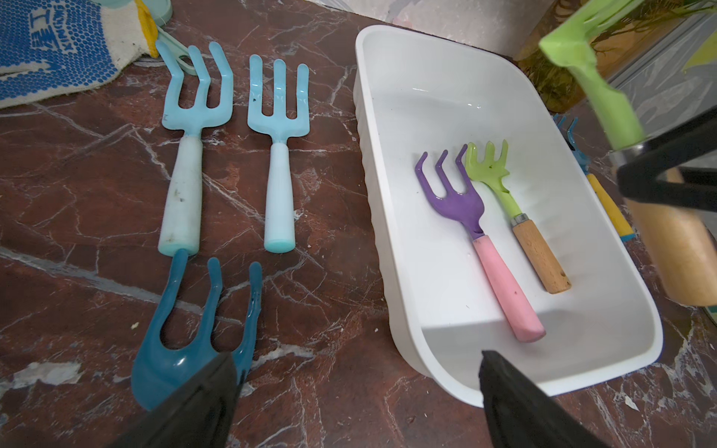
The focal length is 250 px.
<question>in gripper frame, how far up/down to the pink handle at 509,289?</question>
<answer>In the tool frame, the vertical correction needed to align with the pink handle at 509,289 is 7.8 cm down.</answer>
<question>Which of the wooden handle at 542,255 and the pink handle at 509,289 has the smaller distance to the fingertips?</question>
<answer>Of the two candidates, the wooden handle at 542,255 and the pink handle at 509,289, the one nearest the TCP is the pink handle.</answer>
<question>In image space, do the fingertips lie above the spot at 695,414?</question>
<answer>Yes.</answer>
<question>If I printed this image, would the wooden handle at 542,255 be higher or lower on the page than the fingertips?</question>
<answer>The wooden handle at 542,255 is higher in the image.</answer>
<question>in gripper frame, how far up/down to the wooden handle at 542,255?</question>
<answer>In the gripper's own frame, the vertical correction needed to align with the wooden handle at 542,255 is 6.9 cm down.</answer>
